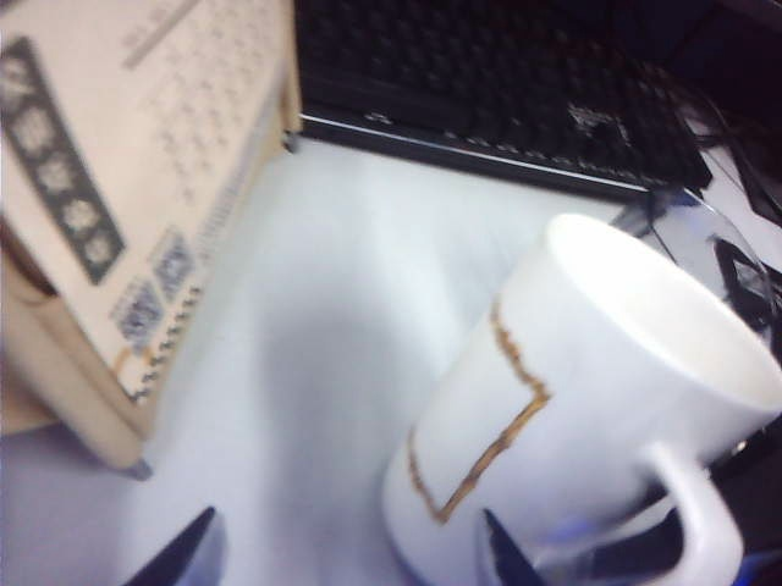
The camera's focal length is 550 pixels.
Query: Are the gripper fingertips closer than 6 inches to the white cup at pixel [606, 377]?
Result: yes
